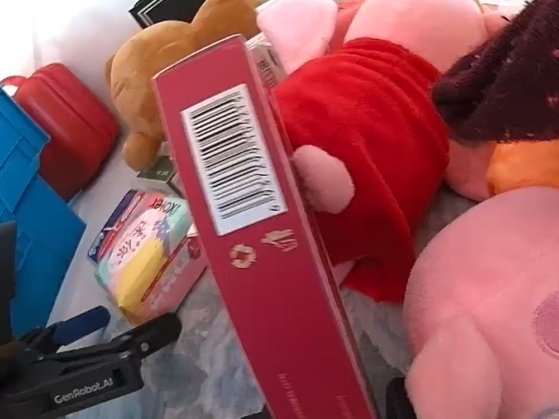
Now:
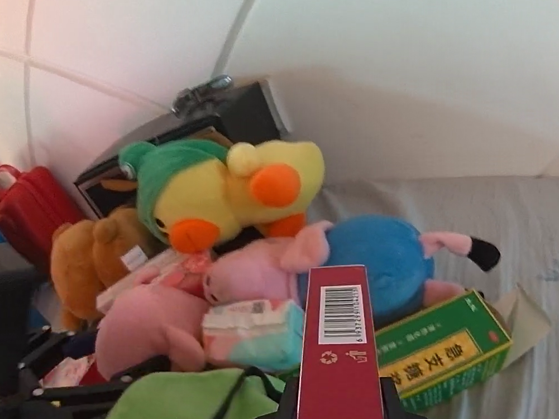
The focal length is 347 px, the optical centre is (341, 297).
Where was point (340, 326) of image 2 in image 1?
moved
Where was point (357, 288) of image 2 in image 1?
moved
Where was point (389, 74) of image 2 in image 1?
out of view
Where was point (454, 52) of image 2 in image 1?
out of view
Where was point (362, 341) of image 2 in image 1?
moved
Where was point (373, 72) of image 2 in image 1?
out of view
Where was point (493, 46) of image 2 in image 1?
out of view
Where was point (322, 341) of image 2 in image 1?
moved
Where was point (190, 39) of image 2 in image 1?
out of view
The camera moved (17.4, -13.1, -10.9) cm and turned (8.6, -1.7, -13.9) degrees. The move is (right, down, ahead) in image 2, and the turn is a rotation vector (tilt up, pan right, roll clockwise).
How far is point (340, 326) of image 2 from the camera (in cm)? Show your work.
Match in image 1: it moved, so can't triangulate
Estimated depth ≈ 12.4 cm
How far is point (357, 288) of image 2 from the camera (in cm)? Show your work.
Match in image 1: it moved, so can't triangulate
Estimated depth ≈ 14.2 cm
